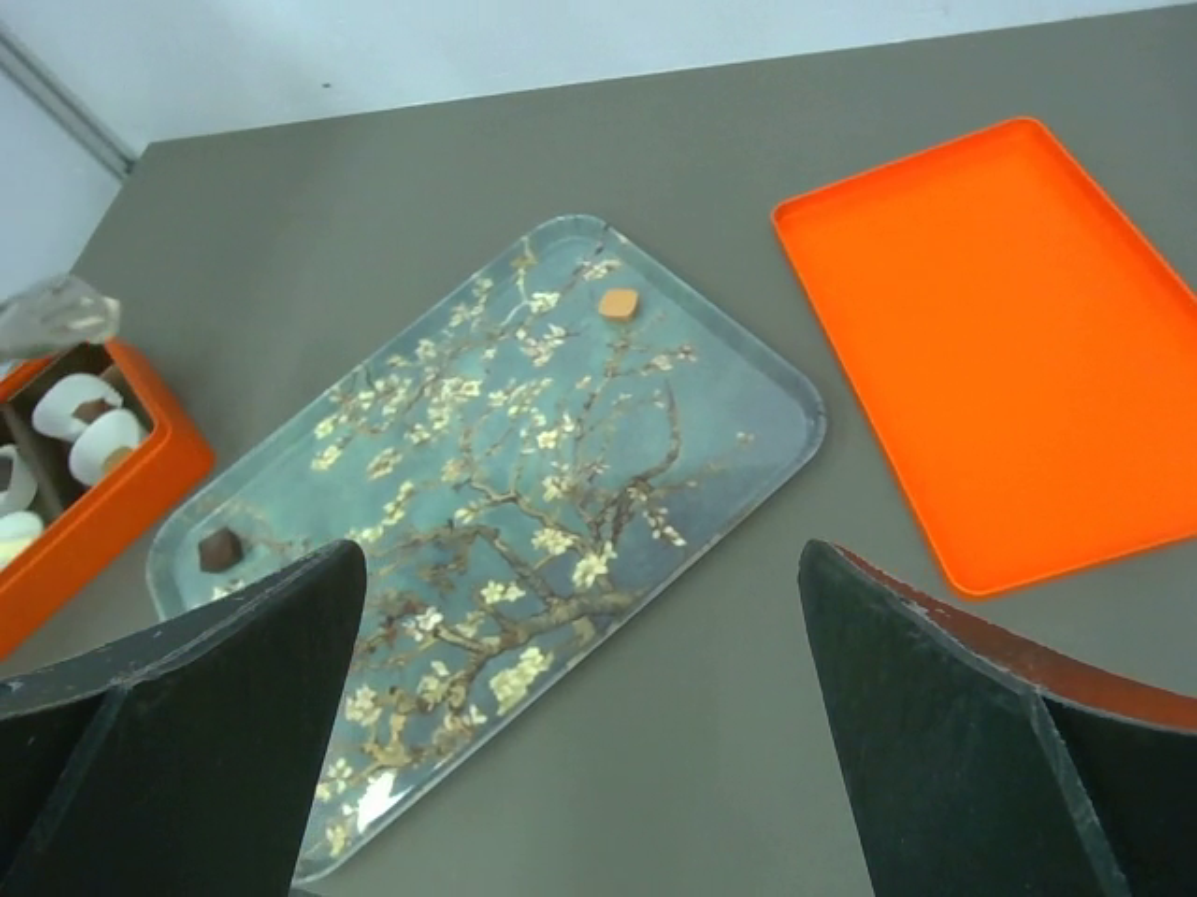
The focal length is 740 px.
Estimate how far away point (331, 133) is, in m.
0.791
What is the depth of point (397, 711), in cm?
45.7
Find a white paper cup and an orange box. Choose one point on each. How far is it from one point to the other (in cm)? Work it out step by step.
White paper cup: at (57, 419), depth ≈ 64.9 cm
Orange box: at (122, 505), depth ≈ 56.6 cm
Offset across the image ≈ 13.5 cm
Depth offset = 64.9 - 56.6 = 8.3 cm
Straight-line distance = sqrt(offset across the image^2 + depth offset^2) = sqrt(13.5^2 + 8.3^2) = 15.8 cm
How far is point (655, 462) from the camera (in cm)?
48.9
